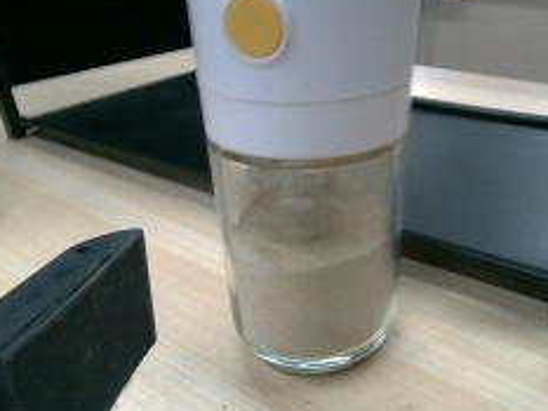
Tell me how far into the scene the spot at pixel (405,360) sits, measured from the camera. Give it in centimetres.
18.0
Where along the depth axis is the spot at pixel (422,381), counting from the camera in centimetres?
17.1
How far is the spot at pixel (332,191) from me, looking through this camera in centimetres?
13.9
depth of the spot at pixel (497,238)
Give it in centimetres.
22.5
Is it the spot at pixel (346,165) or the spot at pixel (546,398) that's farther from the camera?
spot at pixel (546,398)
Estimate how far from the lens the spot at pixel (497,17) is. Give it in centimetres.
136.0
